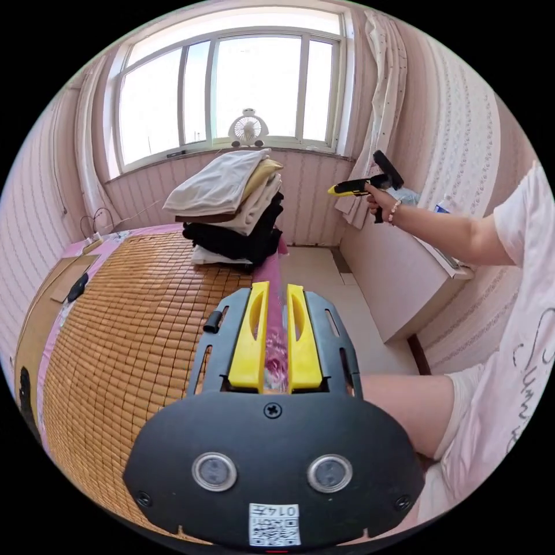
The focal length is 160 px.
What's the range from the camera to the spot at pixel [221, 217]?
0.380 m
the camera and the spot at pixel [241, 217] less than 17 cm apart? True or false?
false
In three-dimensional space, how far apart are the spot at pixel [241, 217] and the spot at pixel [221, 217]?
0.052 m
